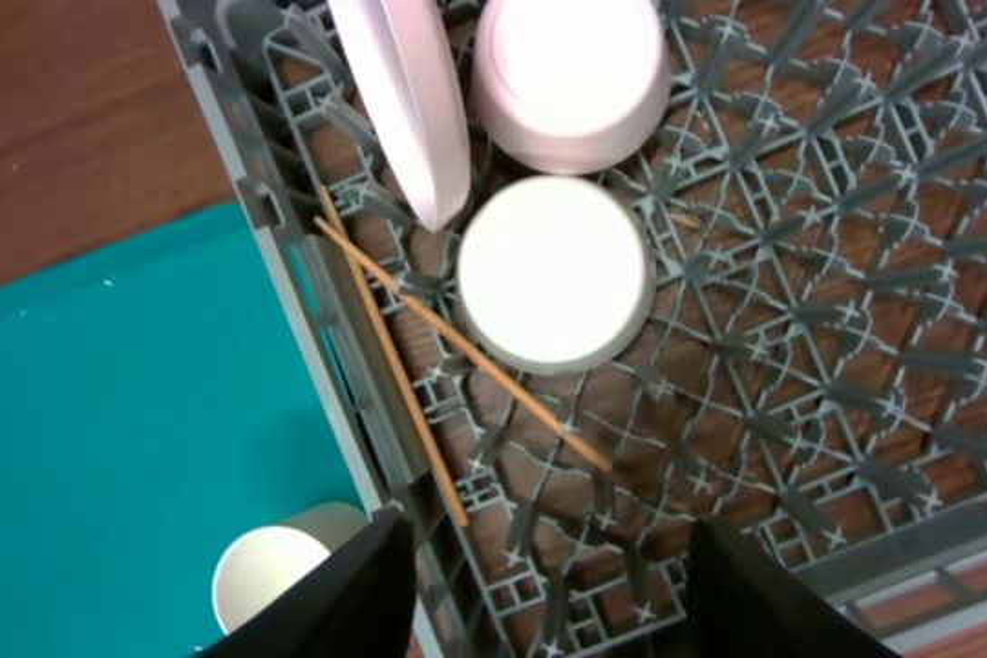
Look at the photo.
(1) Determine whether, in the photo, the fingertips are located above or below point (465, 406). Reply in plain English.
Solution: The fingertips appear below point (465, 406) in the photo.
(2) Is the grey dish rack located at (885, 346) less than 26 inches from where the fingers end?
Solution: yep
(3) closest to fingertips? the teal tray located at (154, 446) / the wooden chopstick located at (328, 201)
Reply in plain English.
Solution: The wooden chopstick is nearest.
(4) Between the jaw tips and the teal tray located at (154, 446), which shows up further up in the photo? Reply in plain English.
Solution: In the photo, the teal tray located at (154, 446) appears further up.
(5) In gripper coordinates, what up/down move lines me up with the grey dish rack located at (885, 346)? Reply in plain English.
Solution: Move the gripper 3.7 inches down.
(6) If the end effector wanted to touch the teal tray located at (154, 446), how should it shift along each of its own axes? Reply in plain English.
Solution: The gripper should go 11.1 inches left, 7.1 inches down and 10.7 inches forward.
